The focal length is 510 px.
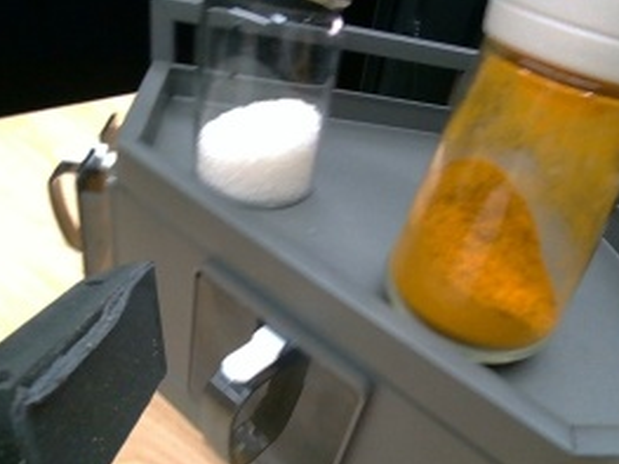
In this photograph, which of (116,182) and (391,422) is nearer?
(391,422)

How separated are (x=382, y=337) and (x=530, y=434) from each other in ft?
0.151

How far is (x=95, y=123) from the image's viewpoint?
46.1 centimetres

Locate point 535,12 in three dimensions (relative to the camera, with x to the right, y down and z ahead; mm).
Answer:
(59, -57, 129)

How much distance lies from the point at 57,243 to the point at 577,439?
0.306m

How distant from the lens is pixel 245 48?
0.192m

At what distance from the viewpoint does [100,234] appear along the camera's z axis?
0.239 metres

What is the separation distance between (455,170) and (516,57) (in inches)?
1.49

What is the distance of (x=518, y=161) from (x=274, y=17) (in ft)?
0.331

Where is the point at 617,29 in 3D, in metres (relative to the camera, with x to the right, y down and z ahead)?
(0.076, -0.050, 0.121)

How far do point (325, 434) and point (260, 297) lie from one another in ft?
0.172

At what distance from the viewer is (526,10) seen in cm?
13.1

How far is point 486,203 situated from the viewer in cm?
15.3

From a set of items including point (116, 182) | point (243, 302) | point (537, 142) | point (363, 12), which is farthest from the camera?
point (363, 12)

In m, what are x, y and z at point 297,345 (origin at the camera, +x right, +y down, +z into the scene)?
(-0.003, 0.037, 0.167)

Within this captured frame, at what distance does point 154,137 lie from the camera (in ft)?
0.778

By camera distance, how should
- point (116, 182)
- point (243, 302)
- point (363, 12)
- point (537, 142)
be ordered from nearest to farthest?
point (537, 142) → point (243, 302) → point (116, 182) → point (363, 12)

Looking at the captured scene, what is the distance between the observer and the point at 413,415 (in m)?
0.149

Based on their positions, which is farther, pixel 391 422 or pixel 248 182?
pixel 248 182

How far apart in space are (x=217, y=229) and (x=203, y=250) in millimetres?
14

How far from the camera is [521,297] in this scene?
0.160 m

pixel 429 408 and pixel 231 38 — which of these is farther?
pixel 231 38

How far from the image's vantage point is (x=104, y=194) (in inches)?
8.97
